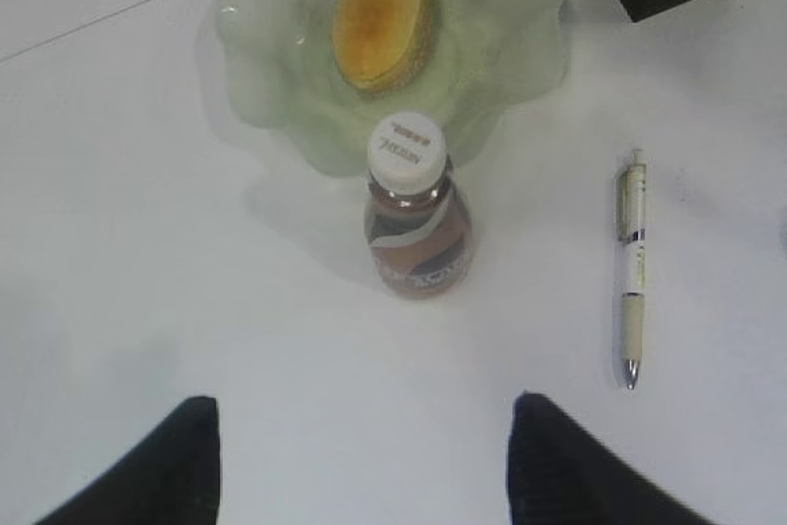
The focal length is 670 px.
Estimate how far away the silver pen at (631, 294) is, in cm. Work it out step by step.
True span ~ 13.6 cm
Opposite edges: (631, 164), (631, 388)
Span in pixels = 388 - 164 = 224 px
Distance from the camera = focal length * true span / span in pixels = 670 * 13.6 / 224 = 40.7 cm
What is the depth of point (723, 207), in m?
0.41
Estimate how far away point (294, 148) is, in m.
0.46
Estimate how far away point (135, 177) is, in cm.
47.0
